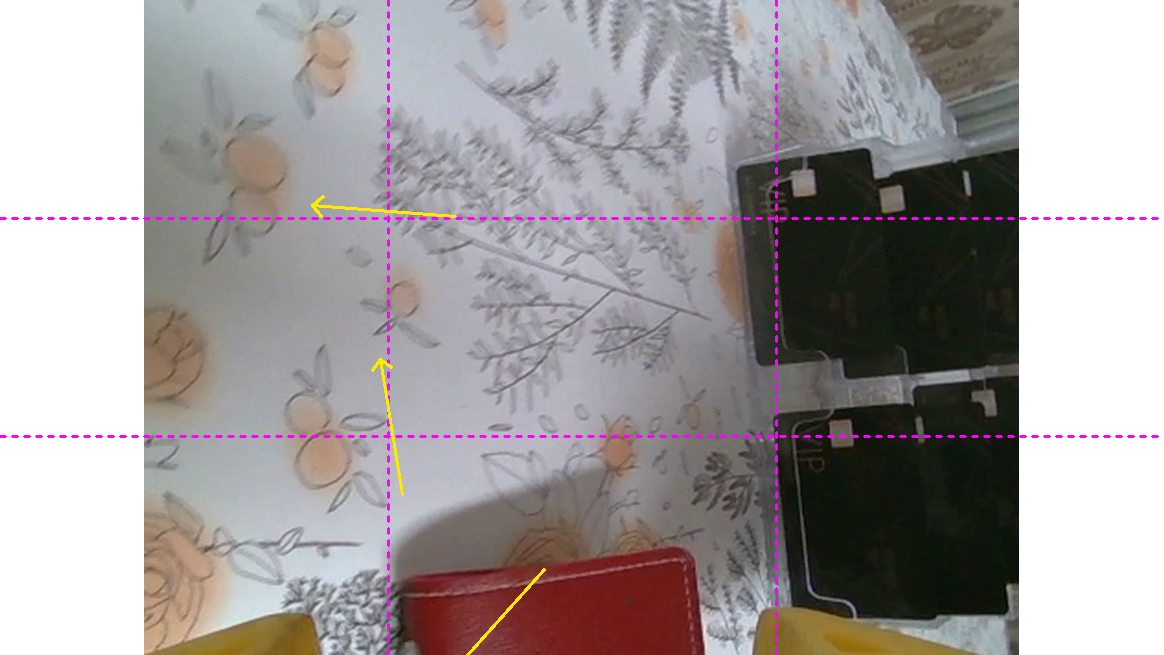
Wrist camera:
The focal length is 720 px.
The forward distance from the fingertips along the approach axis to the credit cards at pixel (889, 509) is 16.4 cm.
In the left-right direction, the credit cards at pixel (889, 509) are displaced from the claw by 14.2 cm to the right.
